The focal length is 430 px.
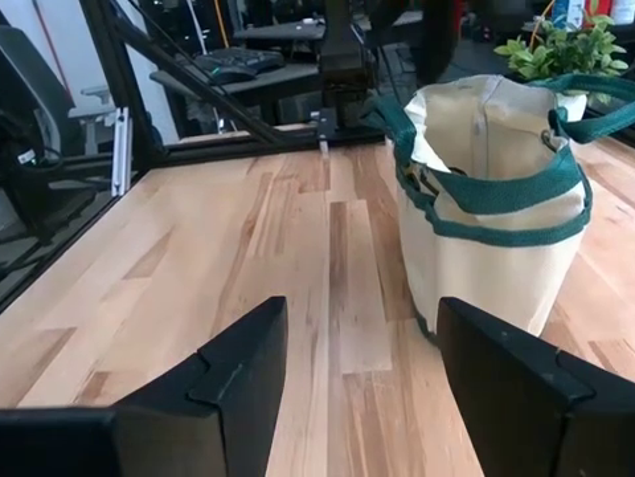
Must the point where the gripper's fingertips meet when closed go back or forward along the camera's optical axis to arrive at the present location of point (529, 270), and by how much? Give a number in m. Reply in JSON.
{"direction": "forward", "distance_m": 0.124}

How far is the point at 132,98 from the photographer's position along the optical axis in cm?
73.9

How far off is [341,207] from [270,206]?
0.096 m

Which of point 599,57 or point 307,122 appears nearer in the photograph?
point 599,57

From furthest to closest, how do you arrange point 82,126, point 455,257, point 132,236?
point 82,126 > point 132,236 > point 455,257

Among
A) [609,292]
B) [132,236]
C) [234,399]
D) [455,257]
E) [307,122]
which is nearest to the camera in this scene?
[234,399]

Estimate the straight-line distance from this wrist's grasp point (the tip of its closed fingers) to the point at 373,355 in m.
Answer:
0.206

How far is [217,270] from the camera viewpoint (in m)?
0.435

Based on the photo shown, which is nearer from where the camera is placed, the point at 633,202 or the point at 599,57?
the point at 633,202

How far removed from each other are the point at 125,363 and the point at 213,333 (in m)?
0.069

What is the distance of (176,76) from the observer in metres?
0.761

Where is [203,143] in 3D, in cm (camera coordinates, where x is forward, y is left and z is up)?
(82.2, 21.6, 17.9)

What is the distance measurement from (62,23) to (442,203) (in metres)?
3.454

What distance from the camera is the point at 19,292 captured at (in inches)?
17.81

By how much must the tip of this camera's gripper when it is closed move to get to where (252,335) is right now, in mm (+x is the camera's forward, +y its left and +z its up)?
(-26, 26, 1)

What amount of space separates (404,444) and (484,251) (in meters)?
0.117

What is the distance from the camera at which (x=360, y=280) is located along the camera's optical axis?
38.4 cm

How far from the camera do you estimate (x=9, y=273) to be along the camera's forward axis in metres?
0.479

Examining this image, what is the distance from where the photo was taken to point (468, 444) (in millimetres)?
233

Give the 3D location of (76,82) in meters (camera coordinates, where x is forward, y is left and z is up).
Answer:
(2.997, 1.663, 1.072)

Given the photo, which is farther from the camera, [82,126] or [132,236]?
[82,126]

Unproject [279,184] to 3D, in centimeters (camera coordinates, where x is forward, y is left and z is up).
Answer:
(61.8, 5.3, 7.6)

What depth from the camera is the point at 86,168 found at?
0.830 m

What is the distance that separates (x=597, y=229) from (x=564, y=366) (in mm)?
410

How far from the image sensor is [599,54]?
0.589 meters

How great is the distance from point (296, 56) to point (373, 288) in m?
1.103

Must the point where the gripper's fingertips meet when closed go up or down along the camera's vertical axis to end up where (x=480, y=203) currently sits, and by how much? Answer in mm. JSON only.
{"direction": "up", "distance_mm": 37}
